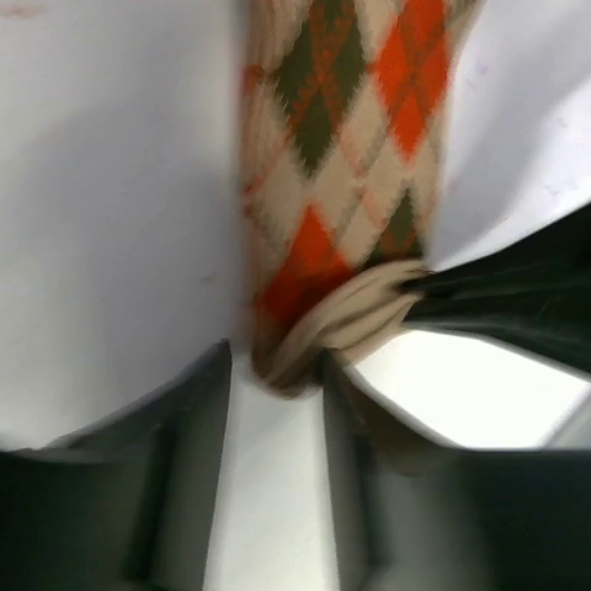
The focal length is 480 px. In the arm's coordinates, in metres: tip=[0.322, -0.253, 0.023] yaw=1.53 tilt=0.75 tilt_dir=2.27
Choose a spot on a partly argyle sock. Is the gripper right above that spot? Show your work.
Partly argyle sock: pixel (347, 74)
Going straight down, the gripper lands at: (275, 355)
Offset right in the picture ≈ 0.024 m
Offset up in the picture ≈ 0.080 m
Picture right, in the arm's axes = (cos(yaw), sin(yaw)) = (cos(1.53), sin(1.53)) = (0.041, 0.999)
Picture up, in the arm's axes = (-sin(yaw), cos(yaw)) = (-0.999, 0.041)
Move = offset right × picture right + offset up × picture up = 0.024 × (0.041, 0.999) + 0.080 × (-0.999, 0.041) = (-0.079, 0.027) m
New position = tip + move = (0.322, -0.253) + (-0.079, 0.027) = (0.243, -0.226) m
Distance to move = √((-0.079)² + 0.027²) = 0.083 m
Lined up (within 0.02 m)? 0.083 ≥ 0.02, so no
